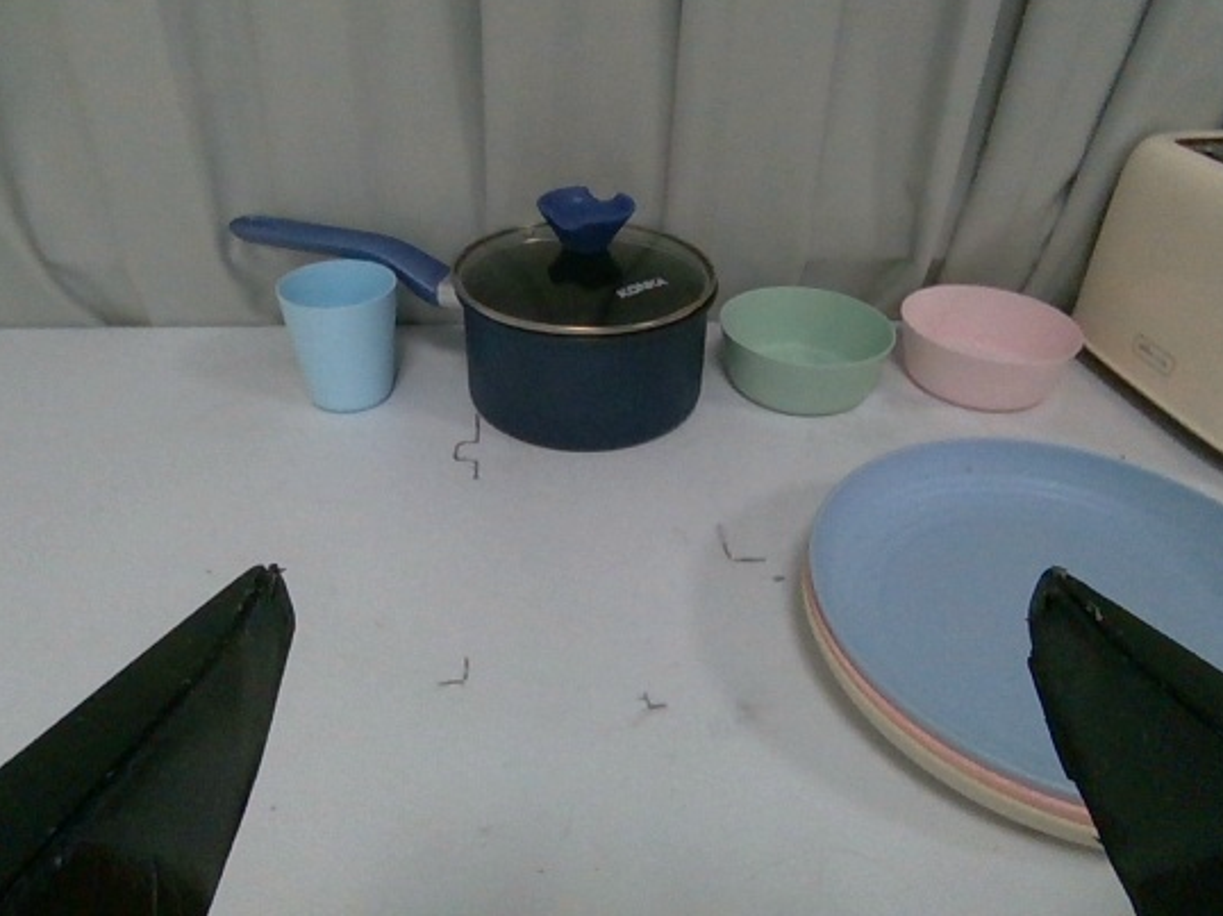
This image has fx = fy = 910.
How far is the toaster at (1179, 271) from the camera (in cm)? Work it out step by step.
Actual size ≈ 19.6 cm
Opposite edges: (1179, 135), (1179, 423)
Size in pixels = 423 - 135 = 288 px
Depth = focal length · actual size / size in pixels = 910 · 19.6 / 288 = 61.9 cm
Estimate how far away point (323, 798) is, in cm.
36.2
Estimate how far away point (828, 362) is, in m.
0.665
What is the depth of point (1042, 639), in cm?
9.8
